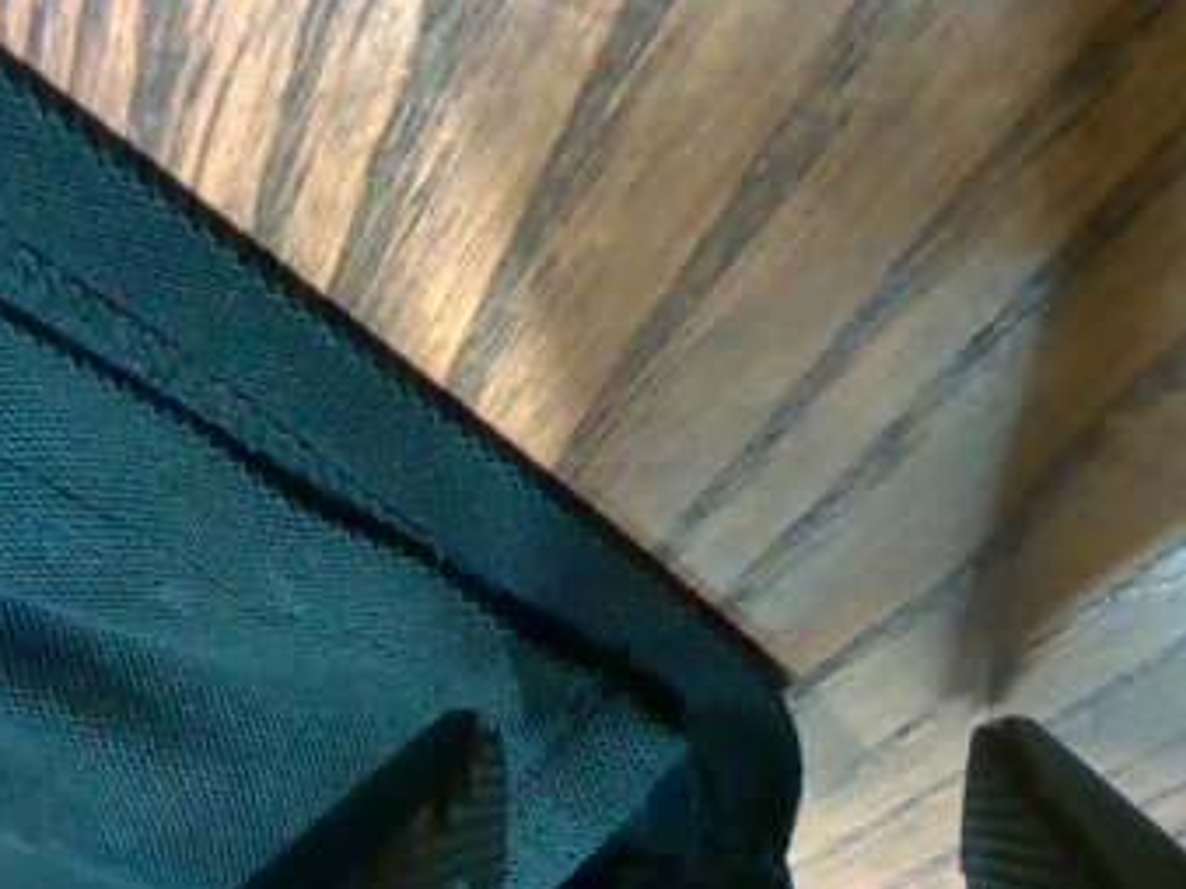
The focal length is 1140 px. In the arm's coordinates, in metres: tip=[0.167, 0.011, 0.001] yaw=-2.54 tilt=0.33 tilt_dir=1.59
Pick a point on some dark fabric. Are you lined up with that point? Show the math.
Dark fabric: pixel (85, 554)
Going straight down, the gripper lands at: (749, 681)
Error right in the image ≈ -0.061 m
Error up in the image ≈ 0.007 m
Image right, in the arm's axes = (cos(yaw), sin(yaw)) = (cos(-2.54), sin(-2.54)) = (-0.824, -0.566)
Image up, in the arm's axes = (-sin(yaw), cos(yaw)) = (0.566, -0.824)
Move = error right × image right + error up × image up = -0.061 × (-0.824, -0.566) + 0.007 × (0.566, -0.824) = (0.054, 0.029) m
Target = tip + move = (0.167, 0.011) + (0.054, 0.029) = (0.221, 0.040) m
Distance to move = √(0.054² + 0.029²) = 0.061 m
Lined up (within 0.02 m)? 0.061 ≥ 0.02, so no
